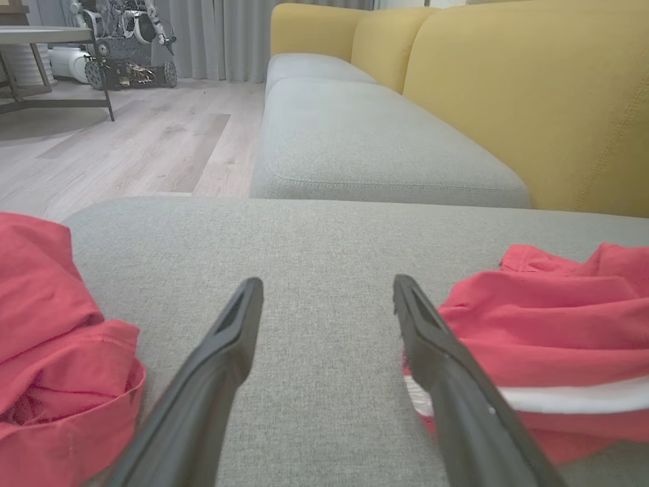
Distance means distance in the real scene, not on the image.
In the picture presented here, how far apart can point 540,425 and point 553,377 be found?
2.6cm

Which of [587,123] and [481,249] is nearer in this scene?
[481,249]

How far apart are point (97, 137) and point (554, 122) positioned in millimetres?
1930

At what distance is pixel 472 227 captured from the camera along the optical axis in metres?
0.393

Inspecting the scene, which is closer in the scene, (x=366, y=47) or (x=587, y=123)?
(x=587, y=123)

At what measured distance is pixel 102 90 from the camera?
8.573ft

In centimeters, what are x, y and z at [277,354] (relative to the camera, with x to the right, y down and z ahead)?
(-3.2, 7.5, 22.1)

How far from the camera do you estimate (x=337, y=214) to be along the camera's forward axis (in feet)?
1.328

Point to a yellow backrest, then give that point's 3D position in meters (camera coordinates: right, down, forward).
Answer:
(569,101), at (0.478, -0.277, 0.637)

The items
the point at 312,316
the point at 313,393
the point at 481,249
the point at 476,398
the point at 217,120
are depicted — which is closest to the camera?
the point at 476,398

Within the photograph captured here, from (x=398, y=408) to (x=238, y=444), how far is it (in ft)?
0.310

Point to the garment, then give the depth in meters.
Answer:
[569,324], 0.161 meters

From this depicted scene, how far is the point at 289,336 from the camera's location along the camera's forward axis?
0.234 metres

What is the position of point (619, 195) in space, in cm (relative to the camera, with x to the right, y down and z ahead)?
(55.7, -9.2, 60.6)

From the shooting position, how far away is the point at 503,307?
181mm

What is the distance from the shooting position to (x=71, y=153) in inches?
58.10

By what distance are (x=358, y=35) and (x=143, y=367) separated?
8.783ft

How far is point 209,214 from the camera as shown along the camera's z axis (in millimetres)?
391

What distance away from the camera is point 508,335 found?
0.175 metres
